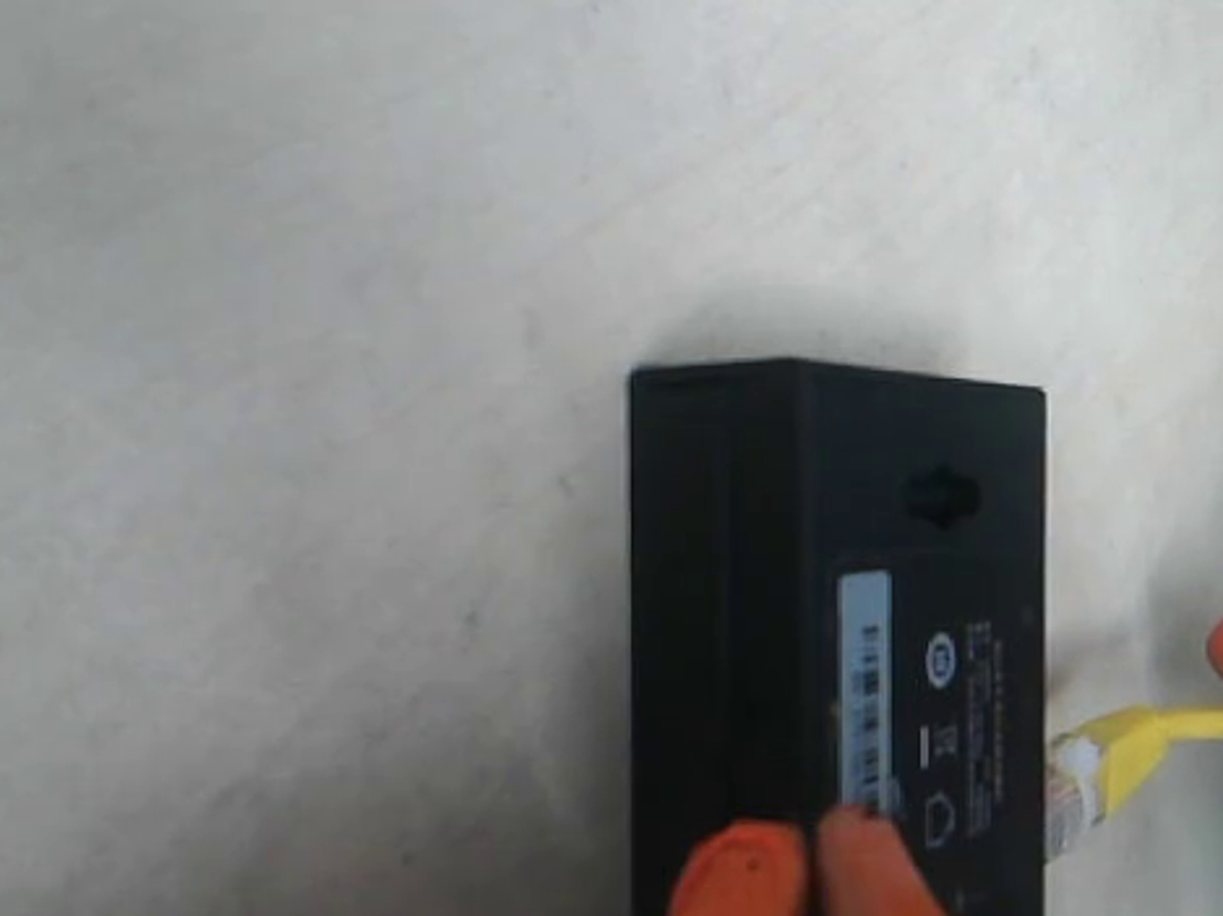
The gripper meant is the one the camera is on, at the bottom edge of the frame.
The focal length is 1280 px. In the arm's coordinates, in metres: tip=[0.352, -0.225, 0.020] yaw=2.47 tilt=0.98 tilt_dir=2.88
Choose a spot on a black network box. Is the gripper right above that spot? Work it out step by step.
Black network box: at (835, 619)
Spot straight below the gripper: (609, 856)
Gap right in the picture ≈ 0.004 m
Gap up in the picture ≈ 0.025 m
Picture right, in the arm's axes = (cos(yaw), sin(yaw)) = (cos(2.47), sin(2.47)) = (-0.783, 0.622)
Picture up, in the arm's axes = (-sin(yaw), cos(yaw)) = (-0.622, -0.783)
Move = gap right × picture right + gap up × picture up = 0.004 × (-0.783, 0.622) + 0.025 × (-0.622, -0.783) = (-0.019, -0.017) m
New position = tip + move = (0.352, -0.225) + (-0.019, -0.017) = (0.333, -0.242) m
Length of the move = √((-0.019)² + (-0.017)²) = 0.025 m
Lined up (within 0.02 m)? 0.025 ≥ 0.02, so no
